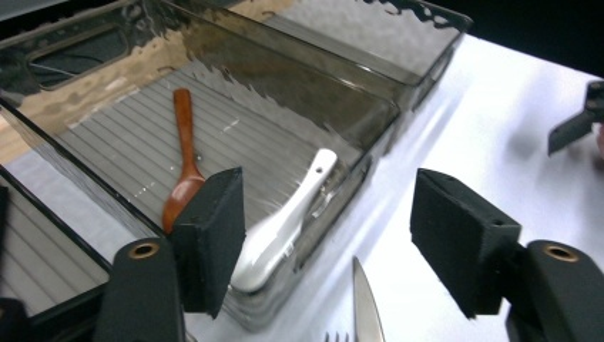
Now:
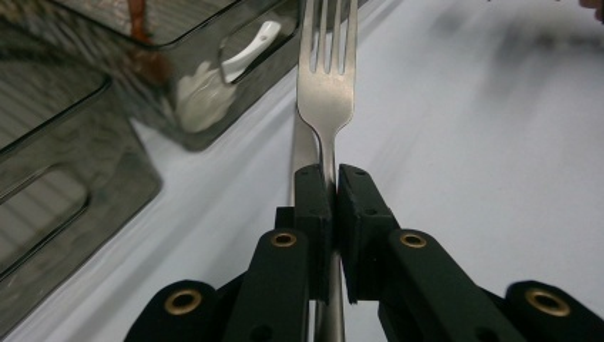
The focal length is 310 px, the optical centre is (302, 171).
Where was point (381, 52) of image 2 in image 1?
hidden
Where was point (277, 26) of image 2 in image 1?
[333, 154]
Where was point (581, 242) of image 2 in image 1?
out of view
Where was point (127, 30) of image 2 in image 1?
[175, 151]
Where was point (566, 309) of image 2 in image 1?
on the gripper
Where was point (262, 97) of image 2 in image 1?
[321, 251]
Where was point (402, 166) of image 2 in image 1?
out of view
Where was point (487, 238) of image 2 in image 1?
out of view
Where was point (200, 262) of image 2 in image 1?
out of view
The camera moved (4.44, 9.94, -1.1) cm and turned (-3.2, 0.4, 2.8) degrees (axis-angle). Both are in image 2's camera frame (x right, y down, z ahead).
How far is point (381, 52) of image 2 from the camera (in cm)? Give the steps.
Match in image 1: hidden, so can't triangulate
Depth ~ 27.8 cm
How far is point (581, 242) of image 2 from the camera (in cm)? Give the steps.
Match in image 1: out of view, so can't triangulate
Depth ~ 18.0 cm
